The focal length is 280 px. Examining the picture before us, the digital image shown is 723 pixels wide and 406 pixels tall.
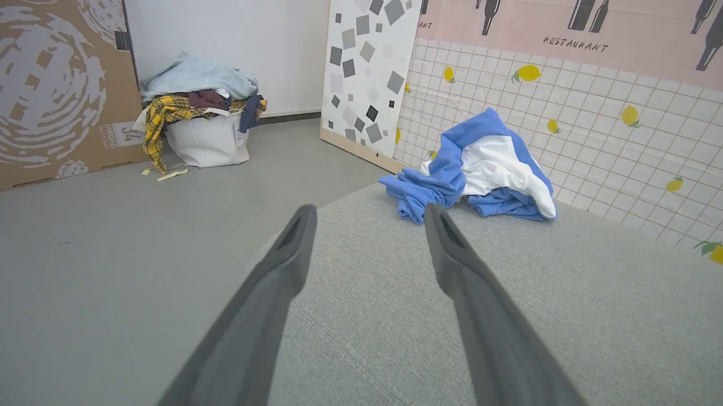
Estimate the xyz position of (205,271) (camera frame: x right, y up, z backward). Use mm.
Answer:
(-422, -218, -749)

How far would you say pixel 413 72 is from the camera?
1163mm

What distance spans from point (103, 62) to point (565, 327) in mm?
1425

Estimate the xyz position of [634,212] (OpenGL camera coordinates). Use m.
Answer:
(0.842, -0.065, -0.812)

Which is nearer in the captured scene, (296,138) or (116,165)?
(116,165)

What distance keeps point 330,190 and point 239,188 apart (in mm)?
370

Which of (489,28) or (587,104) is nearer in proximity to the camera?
(587,104)

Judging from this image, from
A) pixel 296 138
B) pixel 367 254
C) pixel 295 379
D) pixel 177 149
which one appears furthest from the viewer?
pixel 296 138

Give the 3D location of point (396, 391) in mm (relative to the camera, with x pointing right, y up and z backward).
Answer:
(30, -163, -221)

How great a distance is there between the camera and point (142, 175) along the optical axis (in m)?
1.13

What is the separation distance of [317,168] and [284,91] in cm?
75.5

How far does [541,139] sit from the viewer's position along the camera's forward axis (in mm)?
928

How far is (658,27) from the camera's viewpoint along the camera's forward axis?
0.67 metres

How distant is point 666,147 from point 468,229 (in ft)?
2.62

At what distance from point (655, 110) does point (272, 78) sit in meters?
1.74

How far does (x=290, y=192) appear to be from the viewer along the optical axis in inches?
45.15

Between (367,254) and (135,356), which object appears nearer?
(367,254)

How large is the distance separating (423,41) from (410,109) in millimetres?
268

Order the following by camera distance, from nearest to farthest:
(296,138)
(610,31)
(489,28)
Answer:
(610,31)
(489,28)
(296,138)

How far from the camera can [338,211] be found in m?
0.41

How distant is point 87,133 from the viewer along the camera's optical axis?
39.70 inches

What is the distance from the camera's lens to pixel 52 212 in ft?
2.83

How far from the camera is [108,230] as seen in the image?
834 mm
